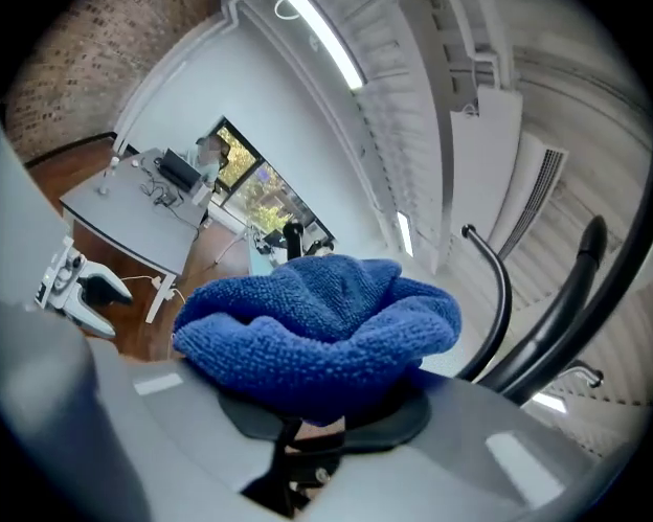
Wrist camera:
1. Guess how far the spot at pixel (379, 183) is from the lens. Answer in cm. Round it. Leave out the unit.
270
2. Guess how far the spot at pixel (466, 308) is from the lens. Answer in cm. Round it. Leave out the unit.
247
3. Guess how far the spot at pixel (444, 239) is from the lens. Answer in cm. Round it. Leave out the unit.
211
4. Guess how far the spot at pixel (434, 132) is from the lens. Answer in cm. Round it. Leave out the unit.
91
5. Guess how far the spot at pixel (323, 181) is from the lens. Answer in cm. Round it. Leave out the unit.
282
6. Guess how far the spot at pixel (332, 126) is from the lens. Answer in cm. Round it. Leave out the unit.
179
